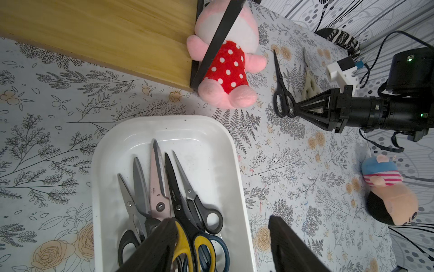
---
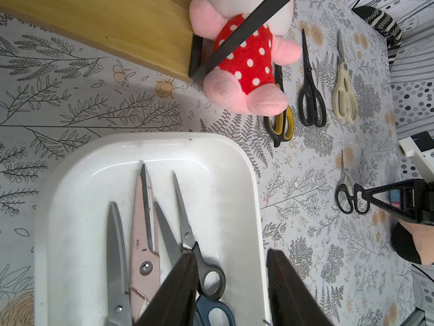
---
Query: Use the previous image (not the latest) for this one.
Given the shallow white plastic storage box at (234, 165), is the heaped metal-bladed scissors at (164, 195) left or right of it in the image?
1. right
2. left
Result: 2
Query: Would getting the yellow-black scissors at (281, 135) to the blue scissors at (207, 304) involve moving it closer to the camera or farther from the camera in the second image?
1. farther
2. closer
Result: 2
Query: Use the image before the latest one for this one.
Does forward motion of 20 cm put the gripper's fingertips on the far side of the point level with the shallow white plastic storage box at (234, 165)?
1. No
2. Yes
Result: 2
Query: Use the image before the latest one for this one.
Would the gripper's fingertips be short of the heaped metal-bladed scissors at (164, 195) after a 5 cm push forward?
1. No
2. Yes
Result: 2
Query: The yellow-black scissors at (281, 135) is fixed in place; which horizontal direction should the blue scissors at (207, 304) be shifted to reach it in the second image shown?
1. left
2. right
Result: 2
